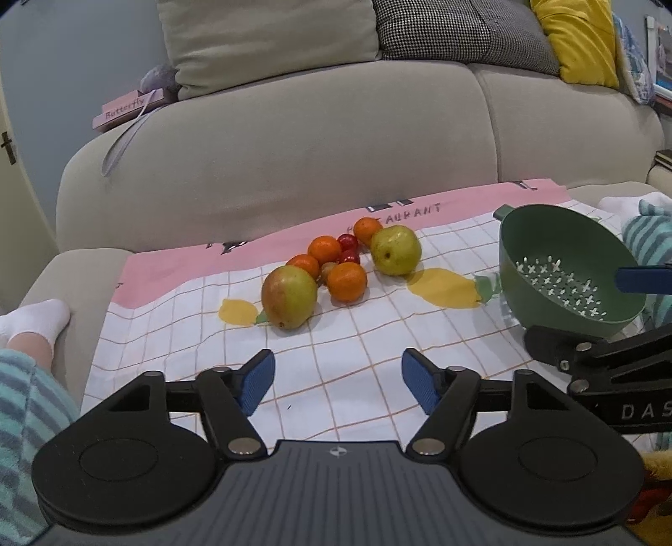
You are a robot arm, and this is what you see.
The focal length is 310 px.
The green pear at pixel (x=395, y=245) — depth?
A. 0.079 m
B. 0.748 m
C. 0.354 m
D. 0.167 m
C.
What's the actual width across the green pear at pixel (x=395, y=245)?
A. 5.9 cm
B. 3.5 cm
A.
